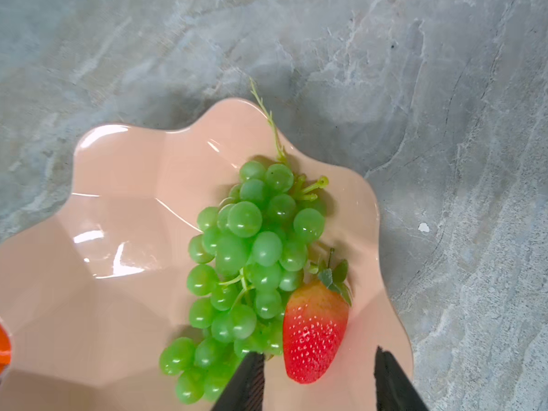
> Which half, top or bottom, does the fruit bowl seen at (85, 292) occupy after the frame is given a three-quarter turn clockwise?
bottom
> If the image were mistakenly rotated a full 360 degrees, which side of centre would the fruit bowl seen at (85, 292) land on, right or left?
left
